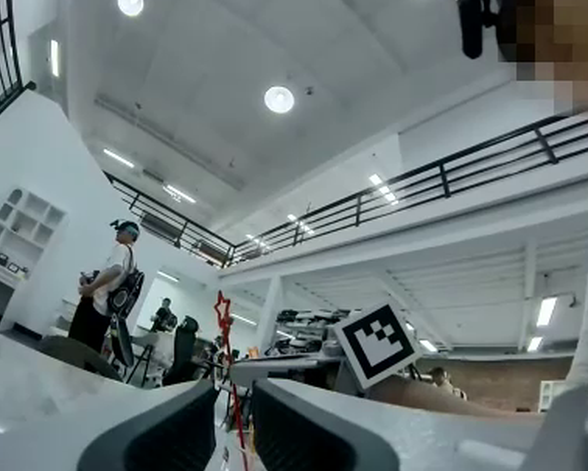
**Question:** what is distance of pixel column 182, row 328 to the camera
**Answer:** 219 centimeters

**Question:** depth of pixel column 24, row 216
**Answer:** 199 centimeters

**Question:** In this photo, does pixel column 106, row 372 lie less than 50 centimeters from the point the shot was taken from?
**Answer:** no

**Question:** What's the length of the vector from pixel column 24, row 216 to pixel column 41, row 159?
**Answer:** 102 centimeters

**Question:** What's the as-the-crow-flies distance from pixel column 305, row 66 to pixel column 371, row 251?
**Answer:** 375 centimeters

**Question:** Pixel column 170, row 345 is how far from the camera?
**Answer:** 283 centimeters

